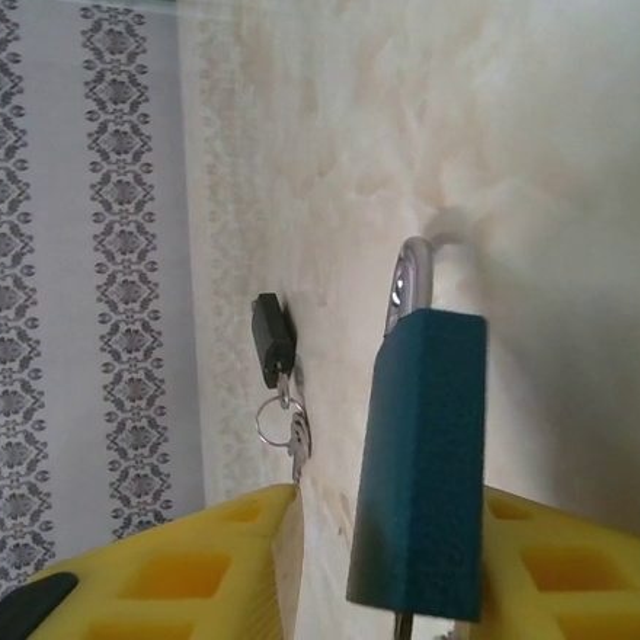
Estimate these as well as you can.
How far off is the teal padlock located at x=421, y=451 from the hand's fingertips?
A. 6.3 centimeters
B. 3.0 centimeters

B. 3.0 centimeters

